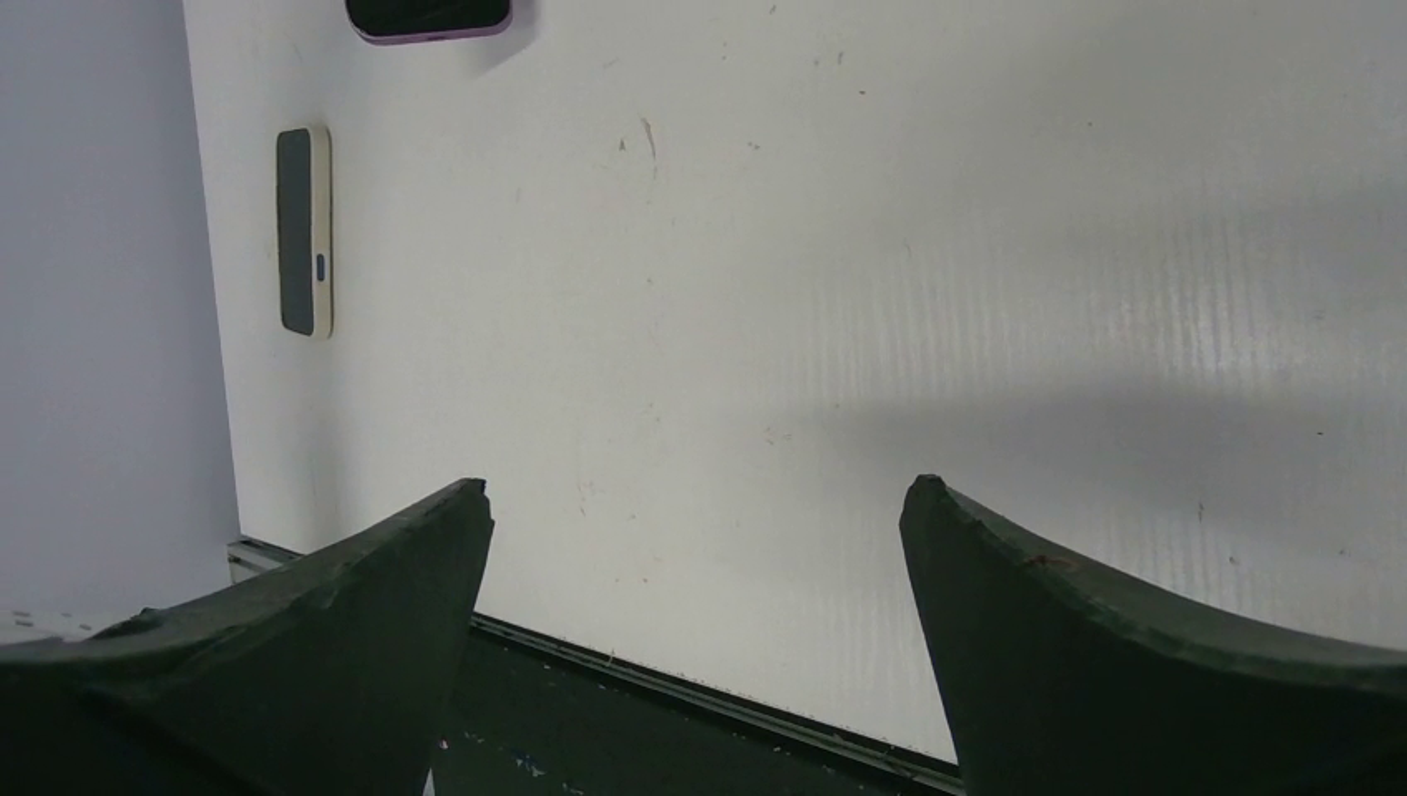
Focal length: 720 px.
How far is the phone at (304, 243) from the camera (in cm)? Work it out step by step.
Actual size ≈ 14.6 cm
Endpoints: (302, 128), (306, 335)
Size in the image = √((306 - 302)² + (335 - 128)²) = 207 px
Depth = focal length · actual size / size in the image = 720 · 14.6 / 207 = 50.8 cm
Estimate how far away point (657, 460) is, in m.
0.31
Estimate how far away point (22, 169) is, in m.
0.63
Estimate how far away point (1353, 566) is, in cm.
16.3
